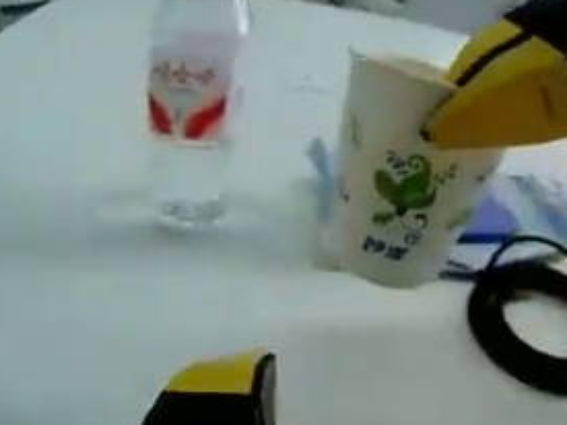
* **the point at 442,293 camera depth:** 25.1 cm
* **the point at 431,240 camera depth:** 15.3 cm
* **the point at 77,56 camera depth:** 47.9 cm
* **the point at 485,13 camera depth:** 159.9 cm
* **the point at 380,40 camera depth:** 77.2 cm
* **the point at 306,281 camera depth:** 24.9 cm
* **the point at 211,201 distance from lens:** 26.2 cm
